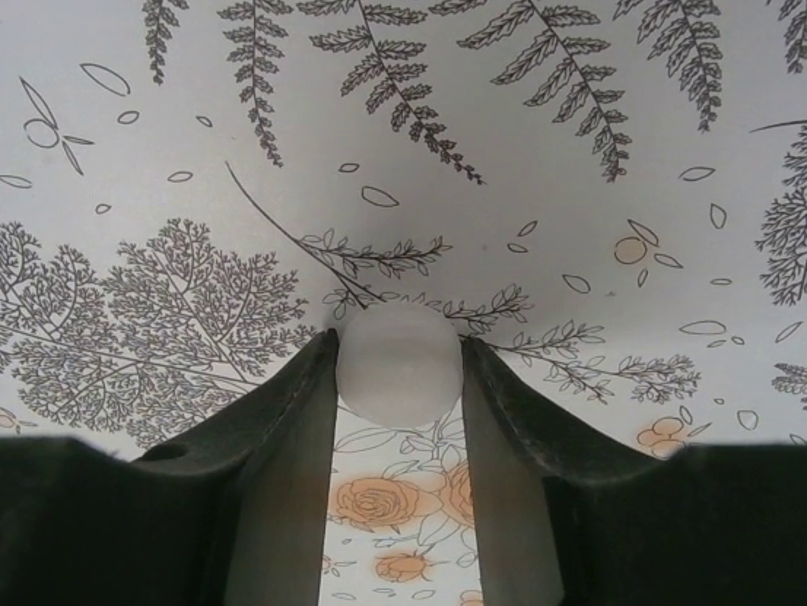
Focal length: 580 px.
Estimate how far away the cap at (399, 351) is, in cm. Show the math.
Real size ≈ 3.1 cm
Endpoints: (399, 303), (399, 428)
Apparent size = 428 - 303 = 125 px
Depth = focal length × real size / apparent size = 580 × 3.1 / 125 = 14.4 cm
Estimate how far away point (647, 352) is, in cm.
14.8
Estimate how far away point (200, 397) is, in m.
0.16
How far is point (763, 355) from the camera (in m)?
0.15
